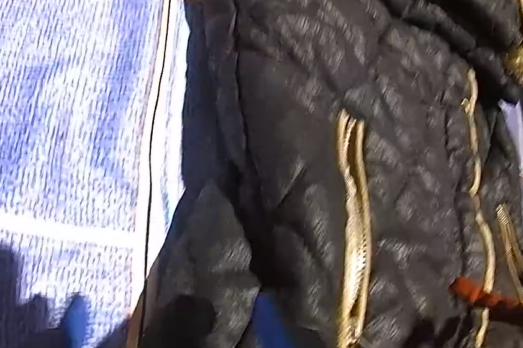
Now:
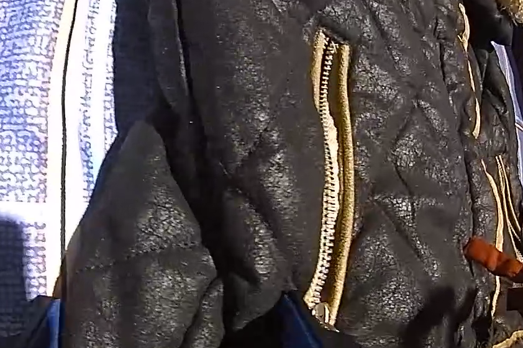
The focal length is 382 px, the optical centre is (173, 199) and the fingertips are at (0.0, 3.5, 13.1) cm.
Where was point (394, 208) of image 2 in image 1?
[394, 253]
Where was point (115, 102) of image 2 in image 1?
[187, 160]
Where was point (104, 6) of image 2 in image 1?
[178, 81]
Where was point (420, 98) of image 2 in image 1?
[418, 165]
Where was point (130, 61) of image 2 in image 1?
[200, 130]
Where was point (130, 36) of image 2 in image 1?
[199, 109]
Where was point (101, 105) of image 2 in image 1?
[177, 162]
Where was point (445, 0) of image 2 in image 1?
[454, 70]
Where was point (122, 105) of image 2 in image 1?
[195, 165]
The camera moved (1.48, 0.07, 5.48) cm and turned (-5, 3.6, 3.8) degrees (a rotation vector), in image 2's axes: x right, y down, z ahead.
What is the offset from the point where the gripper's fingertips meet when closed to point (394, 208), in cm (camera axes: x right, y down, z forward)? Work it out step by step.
Match in image 1: (394, 253)
Lens distortion: too large to triangulate
Depth ≈ 12.4 cm
Right of the camera ≈ 8.2 cm
Down from the camera ≈ 0.3 cm
Offset = (right, down, depth) - fingertips = (8.2, 0.3, 12.4) - (0.0, 3.5, 13.1) = (8.2, -3.2, -0.7) cm
Between the fingers? no
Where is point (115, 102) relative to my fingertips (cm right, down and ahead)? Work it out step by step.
Match in image 1: (187, 160)
Lens distortion: small
Without the rotation = (187, 160) rotated by (5, -3.6, -3.8) degrees = (159, 126)
Disparity in x = 159 - 115 = 44 px
Pixels from centre = 159 - 173 = -14 px
Depth = (focal length × move right - pixels from centre × move ahead) / disparity = (382 × 1.48 - (-14) × 5.48) / 44 = (565.36 - (-76.72)) / 44 = 642.08 / 44 = 14.6 cm
Right of the camera ≈ -2.3 cm
Down from the camera ≈ -3.9 cm
Offset = (right, down, depth) - fingertips = (-2.3, -3.9, 14.6) - (0.0, 3.5, 13.1) = (-2.3, -7.4, 1.5) cm
Between the fingers? no
